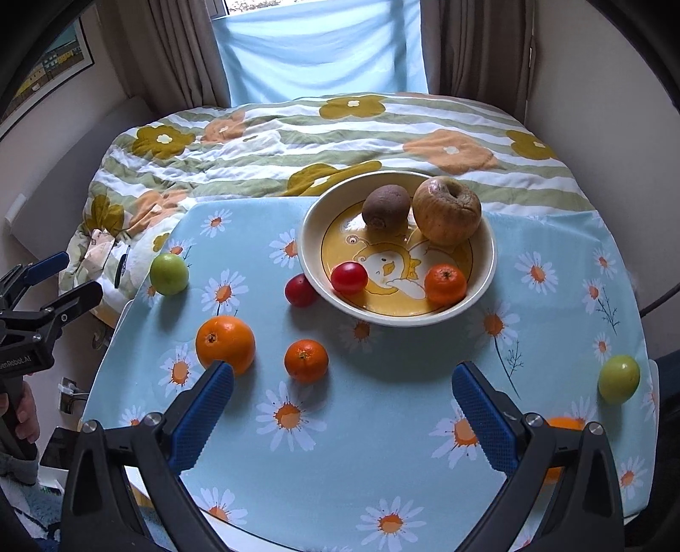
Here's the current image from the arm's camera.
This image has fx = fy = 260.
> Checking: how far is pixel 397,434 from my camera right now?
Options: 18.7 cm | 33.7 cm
18.7 cm
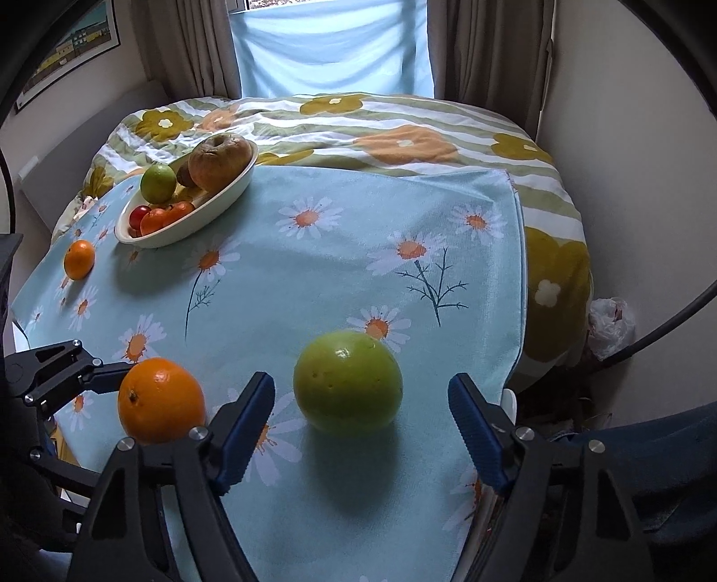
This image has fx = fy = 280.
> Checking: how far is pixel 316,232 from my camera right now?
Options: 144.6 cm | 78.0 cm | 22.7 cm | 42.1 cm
22.7 cm
